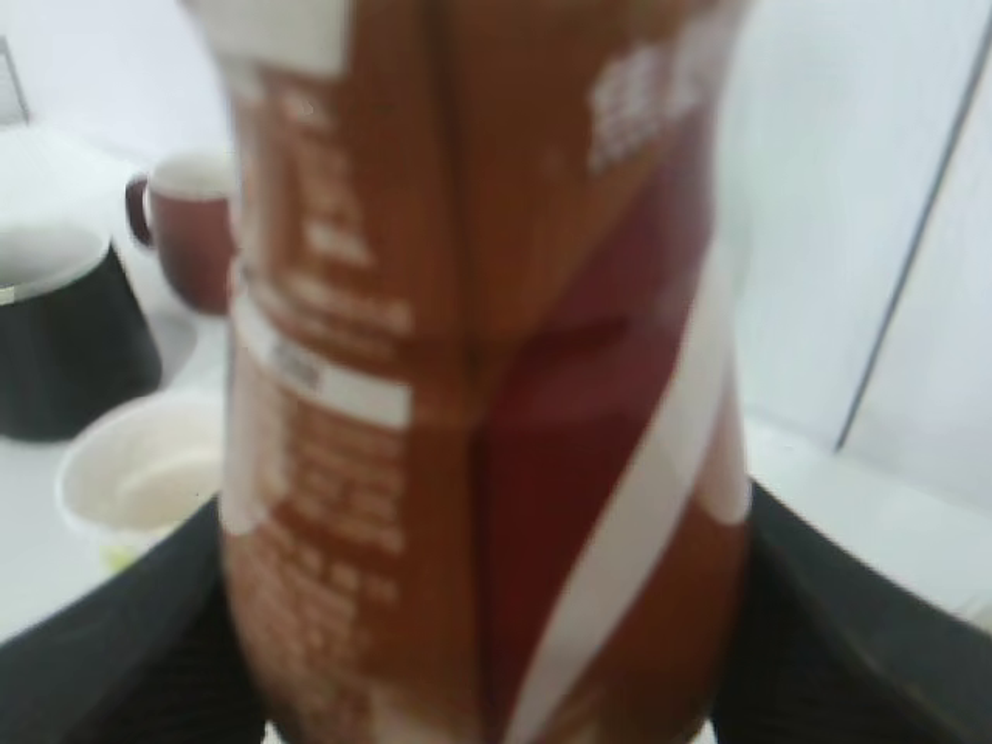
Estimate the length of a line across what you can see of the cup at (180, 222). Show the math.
Real size ≈ 10.4 cm
Edge pixels: (180, 155), (180, 296)
Apparent size = 296 − 155 = 141 px
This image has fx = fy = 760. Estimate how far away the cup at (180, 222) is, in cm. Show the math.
Distance from the camera = focal length × real size ÷ apparent size = 760 × 10.4 ÷ 141 = 56.1 cm
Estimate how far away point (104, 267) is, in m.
0.435
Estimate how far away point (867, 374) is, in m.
0.436
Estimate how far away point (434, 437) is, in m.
0.061
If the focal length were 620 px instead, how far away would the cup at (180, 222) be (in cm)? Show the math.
Distance from the camera = focal length × real size ÷ apparent size = 620 × 10.4 ÷ 141 = 45.7 cm
